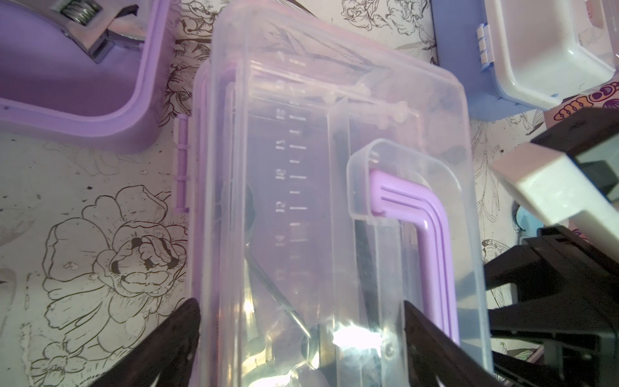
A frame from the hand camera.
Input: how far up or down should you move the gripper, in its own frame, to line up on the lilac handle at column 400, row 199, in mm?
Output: 38 up
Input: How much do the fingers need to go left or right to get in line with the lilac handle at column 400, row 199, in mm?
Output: 47 right
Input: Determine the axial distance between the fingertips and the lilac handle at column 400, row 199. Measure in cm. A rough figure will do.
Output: 3
